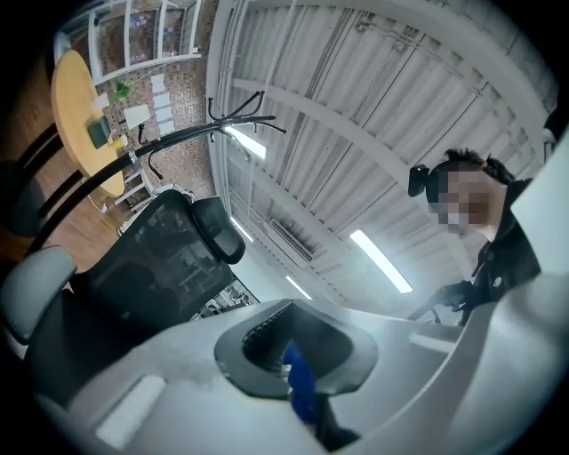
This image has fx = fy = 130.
Prompt: What's the camera's distance to point x=268, y=134?
Response: The estimated depth of point x=268, y=134 from the camera is 2.05m.

Prompt: What's the distance from my viewpoint to point x=314, y=107?
Response: The distance from the camera to point x=314, y=107 is 1.24m.

Prompt: Work out how far point x=318, y=271 is from point x=373, y=169.
Response: The distance from point x=318, y=271 to point x=373, y=169 is 2.83m.

Prompt: Say the depth of point x=359, y=137.
Response: The photo places point x=359, y=137 at a depth of 1.16m.

Prompt: Point x=391, y=275 is it farther from camera than point x=318, y=271? Write 1 for yes and 0 for no.
Response: 0

Prompt: Guess how far point x=373, y=169 is from the lens.
Response: From where the picture was taken, point x=373, y=169 is about 1.40m away.

Prompt: Is point x=332, y=187 out past 1.2m from the camera? Write 1 for yes and 0 for no.
Response: 1

Prompt: What's the distance between point x=268, y=134 and point x=359, y=137?
Response: The segment joining point x=268, y=134 and point x=359, y=137 has a length of 1.58m.

